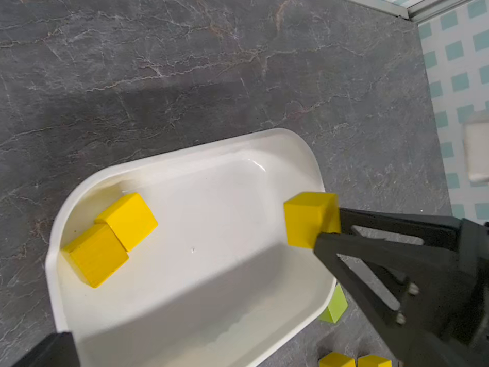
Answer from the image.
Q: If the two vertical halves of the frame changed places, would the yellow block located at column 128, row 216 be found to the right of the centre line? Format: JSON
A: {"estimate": "yes"}
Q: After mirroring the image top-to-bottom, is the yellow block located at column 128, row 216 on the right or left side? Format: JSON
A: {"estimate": "left"}
